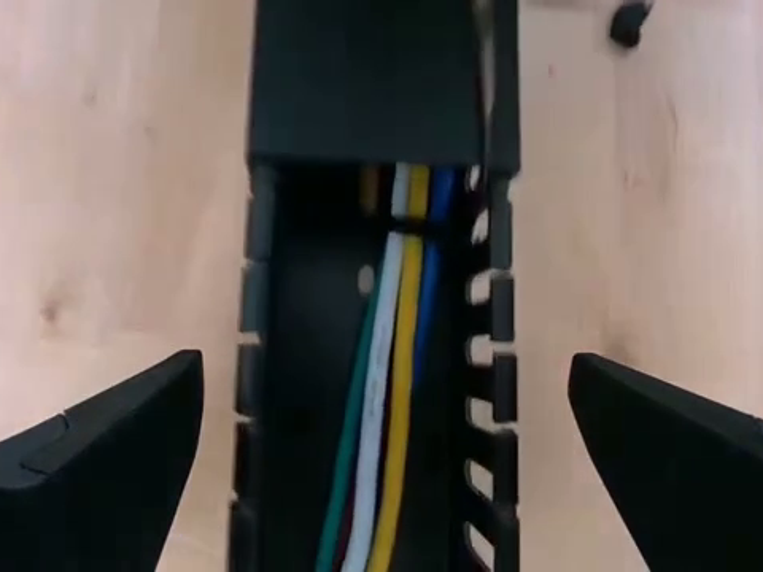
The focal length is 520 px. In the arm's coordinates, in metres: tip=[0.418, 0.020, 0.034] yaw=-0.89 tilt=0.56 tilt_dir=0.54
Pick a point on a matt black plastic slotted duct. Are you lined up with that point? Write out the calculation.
Matt black plastic slotted duct: at (369, 207)
Where the gripper would land: (384, 384)
Offset right in the image ≈ -0.004 m
Offset up in the image ≈ 0.044 m
Image right, in the arm's axes = (cos(yaw), sin(yaw)) = (cos(-0.89), sin(-0.89)) = (0.629, -0.777)
Image up, in the arm's axes = (-sin(yaw), cos(yaw)) = (0.777, 0.629)
Move = offset right × image right + offset up × image up = -0.004 × (0.629, -0.777) + 0.044 × (0.777, 0.629) = (0.032, 0.031) m
Target = tip + move = (0.418, 0.020) + (0.032, 0.031) = (0.450, 0.051) m
Length of the move = √(0.032² + 0.031²) = 0.045 m
Lined up (within 0.02 m)? 0.045 ≥ 0.02, so no
